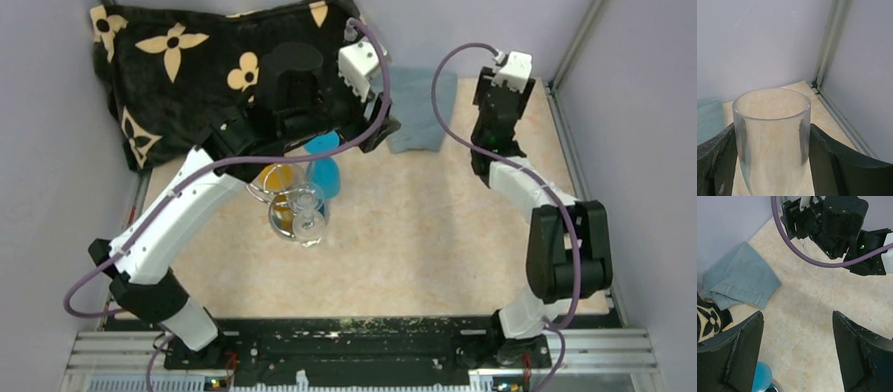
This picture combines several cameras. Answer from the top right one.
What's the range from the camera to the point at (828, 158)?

About 8.8 centimetres

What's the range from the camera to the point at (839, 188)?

About 7.3 centimetres

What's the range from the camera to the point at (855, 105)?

About 48.2 centimetres

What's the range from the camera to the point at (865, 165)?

About 6.4 centimetres

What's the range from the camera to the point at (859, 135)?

About 48.9 centimetres

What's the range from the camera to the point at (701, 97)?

About 43.1 centimetres

